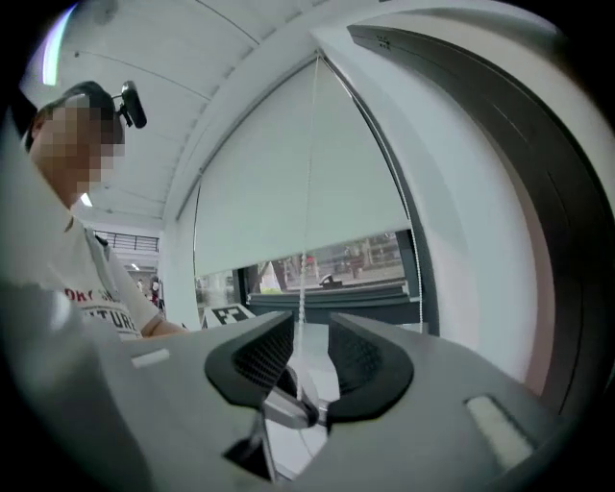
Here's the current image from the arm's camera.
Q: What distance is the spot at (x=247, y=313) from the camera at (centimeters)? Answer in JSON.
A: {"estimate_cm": 21.5}
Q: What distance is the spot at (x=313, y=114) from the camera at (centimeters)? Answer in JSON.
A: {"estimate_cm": 55.5}
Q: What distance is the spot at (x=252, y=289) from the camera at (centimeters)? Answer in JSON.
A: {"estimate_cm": 76.1}
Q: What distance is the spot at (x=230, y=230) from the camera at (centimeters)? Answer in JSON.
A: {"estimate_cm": 82.8}
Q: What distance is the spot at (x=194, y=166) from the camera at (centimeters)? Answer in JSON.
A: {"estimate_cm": 137.5}
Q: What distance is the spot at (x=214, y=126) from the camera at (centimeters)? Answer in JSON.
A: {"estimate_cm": 100.8}
